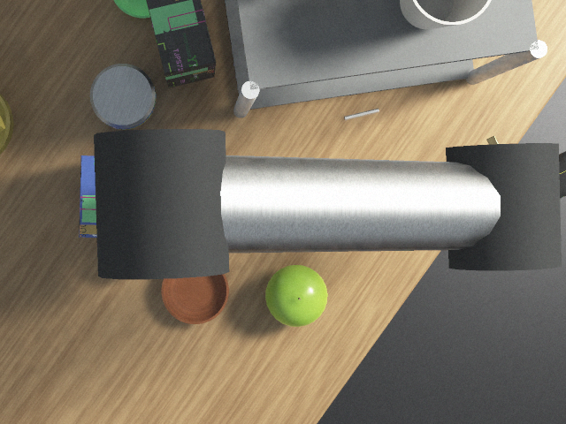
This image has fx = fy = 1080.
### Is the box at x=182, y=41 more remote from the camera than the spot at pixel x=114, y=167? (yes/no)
Yes

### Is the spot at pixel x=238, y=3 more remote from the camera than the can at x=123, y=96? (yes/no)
No

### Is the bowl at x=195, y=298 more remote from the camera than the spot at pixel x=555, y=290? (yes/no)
No

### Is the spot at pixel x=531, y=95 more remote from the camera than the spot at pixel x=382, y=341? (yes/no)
No

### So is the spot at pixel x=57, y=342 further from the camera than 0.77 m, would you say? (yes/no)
Yes

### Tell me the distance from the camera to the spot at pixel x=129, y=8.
1.42 m

